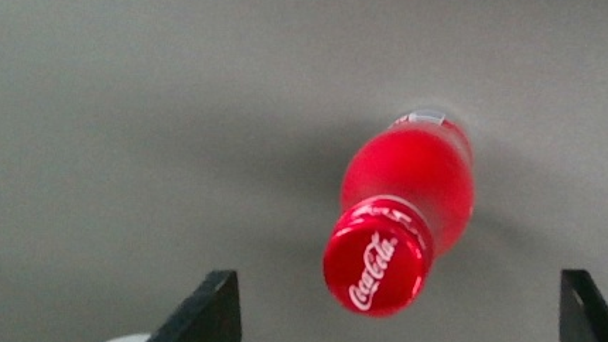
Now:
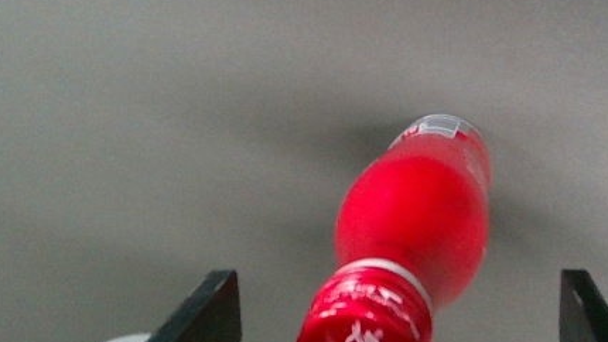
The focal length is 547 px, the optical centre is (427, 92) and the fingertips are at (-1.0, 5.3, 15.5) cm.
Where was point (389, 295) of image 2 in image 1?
[401, 215]
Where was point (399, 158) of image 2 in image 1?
[396, 132]
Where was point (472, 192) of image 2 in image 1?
[460, 163]
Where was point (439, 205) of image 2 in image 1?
[433, 166]
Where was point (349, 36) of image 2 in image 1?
[343, 38]
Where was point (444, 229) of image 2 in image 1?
[439, 184]
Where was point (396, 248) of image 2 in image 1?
[401, 189]
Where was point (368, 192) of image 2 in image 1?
[372, 155]
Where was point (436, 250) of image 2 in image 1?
[432, 200]
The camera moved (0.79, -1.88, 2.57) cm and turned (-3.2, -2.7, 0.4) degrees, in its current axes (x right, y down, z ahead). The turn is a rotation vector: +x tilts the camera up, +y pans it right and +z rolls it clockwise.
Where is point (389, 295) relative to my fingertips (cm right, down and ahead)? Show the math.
Same point in image 1: (401, 215)
Lens distortion: small
Without the rotation = (401, 215) rotated by (3.2, 2.7, -0.4) degrees = (428, 183)
Shift in y = 183 - 295 = -112 px
Pixels from centre = 183 - 92 = 91 px
Depth = (focal length * move down - pixels from centre * move ahead) / shift = (547 * (-1.88) - 91 * 2.57) / (-112) = (-1028.36 - 233.87) / (-112) = -1262.23 / (-112) = 11.3 cm
Right of the camera = (x - centre x) * depth / focal length = (389 - 427) * 11.3 / 547 = -0.8 cm
Down from the camera = (y - centre y) * depth / focal length = (295 - 92) * 11.3 / 547 = 4.2 cm
From the fingertips = (right, down, depth) - fingertips = (-0.8, 4.2, 11.3) - (-1.0, 5.3, 15.5) = (0.2, -1.1, -4.2) cm
Between the fingers? maybe
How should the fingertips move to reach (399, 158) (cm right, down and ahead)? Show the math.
Same point in image 1: (396, 132)
Lens distortion: small
Without the rotation = (396, 132) rotated by (3.2, 2.7, -0.4) degrees = (422, 101)
Shift in y = 101 - 158 = -57 px
Pixels from centre = 101 - 92 = 9 px
Depth = (focal length * move down - pixels from centre * move ahead) / shift = (547 * (-1.88) - 9 * 2.57) / (-57) = (-1028.36 - 23.13) / (-57) = -1051.49 / (-57) = 18.4 cm
Right of the camera = (x - centre x) * depth / focal length = (399 - 427) * 18.4 / 547 = -0.9 cm
Down from the camera = (y - centre y) * depth / focal length = (158 - 92) * 18.4 / 547 = 2.2 cm
From the fingertips = (right, down, depth) - fingertips = (-0.9, 2.2, 18.4) - (-1.0, 5.3, 15.5) = (0.1, -3.1, 2.9) cm
Between the fingers? no
